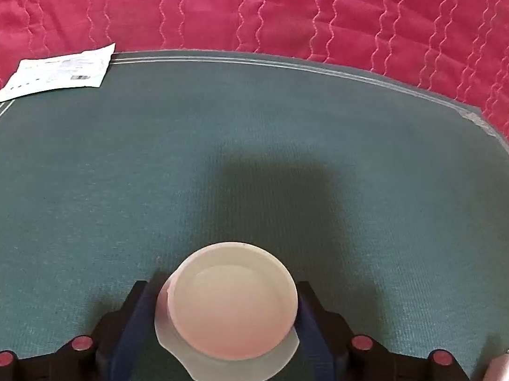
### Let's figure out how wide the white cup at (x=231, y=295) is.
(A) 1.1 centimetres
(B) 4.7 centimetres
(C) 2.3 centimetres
B

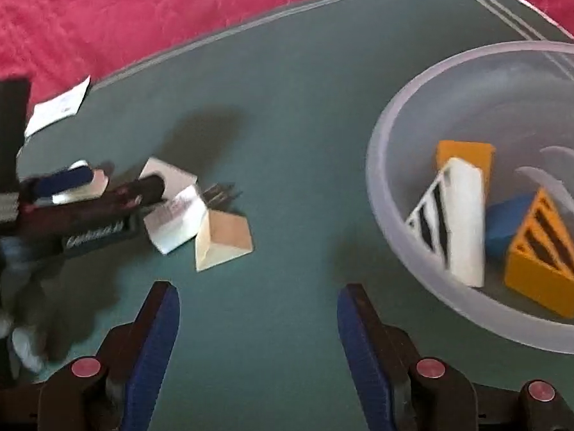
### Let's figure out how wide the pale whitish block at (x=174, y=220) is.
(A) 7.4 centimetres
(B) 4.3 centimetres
B

